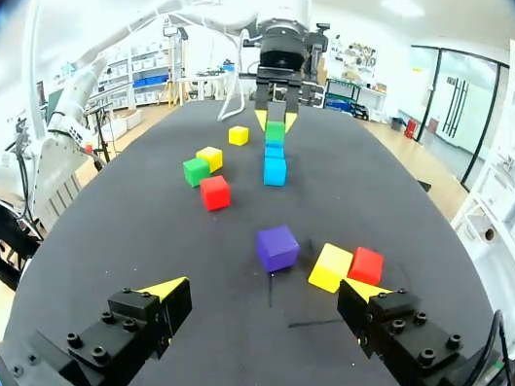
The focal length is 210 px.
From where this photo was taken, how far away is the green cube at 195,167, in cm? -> 26.9 cm.
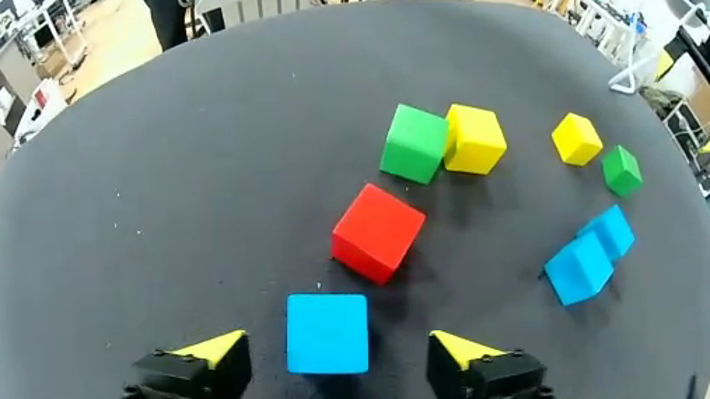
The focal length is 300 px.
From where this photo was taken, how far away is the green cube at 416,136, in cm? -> 14.4 cm.
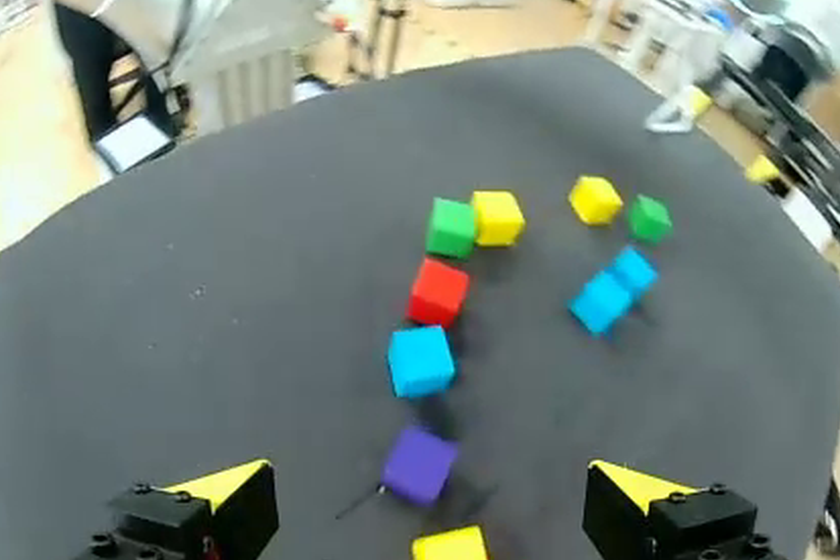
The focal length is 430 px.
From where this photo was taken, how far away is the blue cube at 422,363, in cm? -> 24.1 cm.
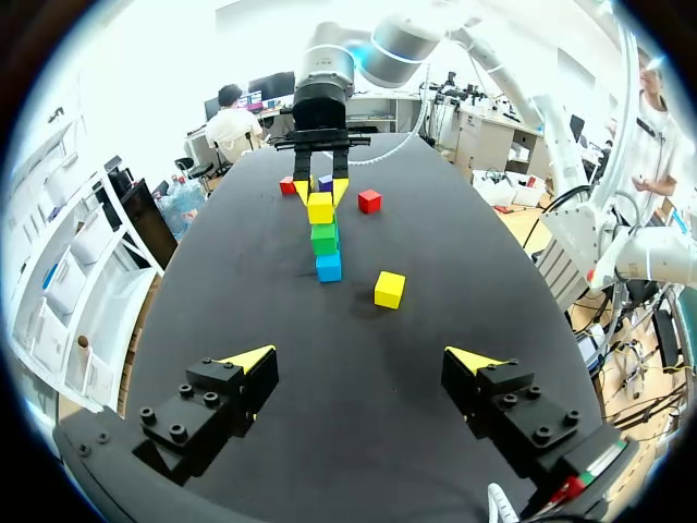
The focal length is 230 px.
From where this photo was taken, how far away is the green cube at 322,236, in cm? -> 28.5 cm.
